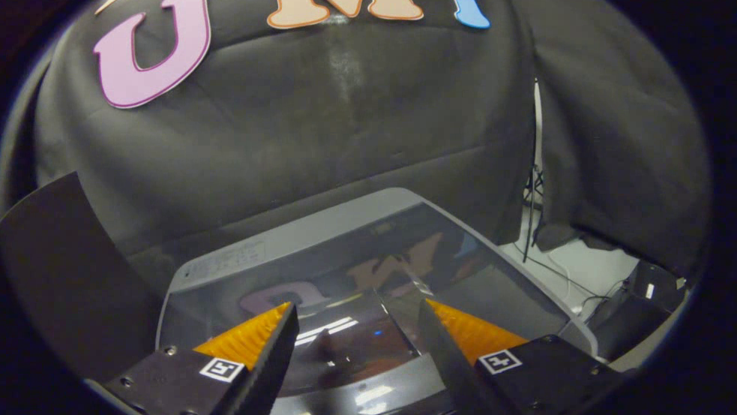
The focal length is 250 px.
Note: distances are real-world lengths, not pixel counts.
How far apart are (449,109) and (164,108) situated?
0.437 m

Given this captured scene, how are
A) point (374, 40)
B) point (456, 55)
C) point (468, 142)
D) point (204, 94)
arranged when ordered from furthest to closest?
1. point (468, 142)
2. point (456, 55)
3. point (374, 40)
4. point (204, 94)

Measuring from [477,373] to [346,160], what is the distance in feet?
1.093

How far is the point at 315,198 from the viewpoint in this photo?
363mm

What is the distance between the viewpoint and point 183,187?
0.899ft

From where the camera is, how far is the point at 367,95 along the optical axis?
314 millimetres

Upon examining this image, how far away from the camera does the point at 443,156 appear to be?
1.340 ft

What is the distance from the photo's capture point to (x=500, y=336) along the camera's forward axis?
3.52 inches

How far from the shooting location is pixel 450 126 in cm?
38.5

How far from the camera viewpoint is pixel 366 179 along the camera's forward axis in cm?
38.0

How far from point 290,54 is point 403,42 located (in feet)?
0.551

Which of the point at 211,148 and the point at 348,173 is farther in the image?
the point at 348,173

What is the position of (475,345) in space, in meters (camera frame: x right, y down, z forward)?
(0.049, 0.070, 0.086)

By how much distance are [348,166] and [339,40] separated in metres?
0.217

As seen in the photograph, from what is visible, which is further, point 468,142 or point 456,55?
point 468,142

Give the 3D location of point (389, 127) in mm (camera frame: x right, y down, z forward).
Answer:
(32, -138, 350)

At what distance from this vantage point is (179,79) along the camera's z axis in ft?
0.670

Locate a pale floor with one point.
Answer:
(594, 267)
